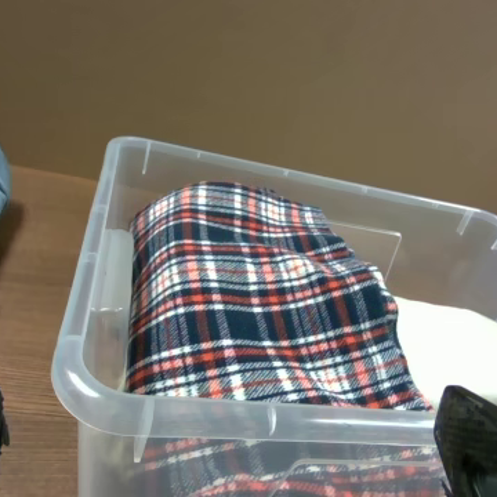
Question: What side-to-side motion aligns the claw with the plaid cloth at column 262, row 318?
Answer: right by 2.3 cm

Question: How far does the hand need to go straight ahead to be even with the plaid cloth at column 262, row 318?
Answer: 14.5 cm

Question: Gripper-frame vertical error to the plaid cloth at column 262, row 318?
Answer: down by 7.7 cm

